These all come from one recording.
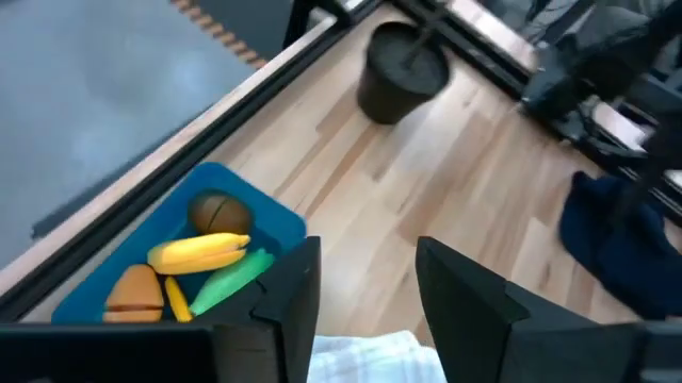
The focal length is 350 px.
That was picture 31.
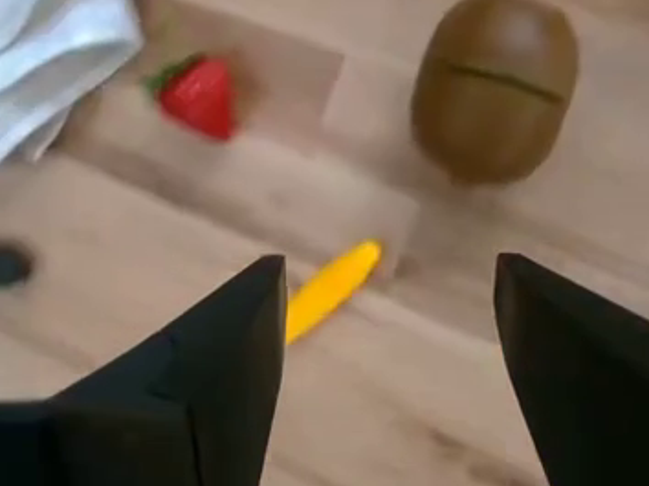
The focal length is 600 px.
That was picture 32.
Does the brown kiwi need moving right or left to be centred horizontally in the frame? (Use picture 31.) right
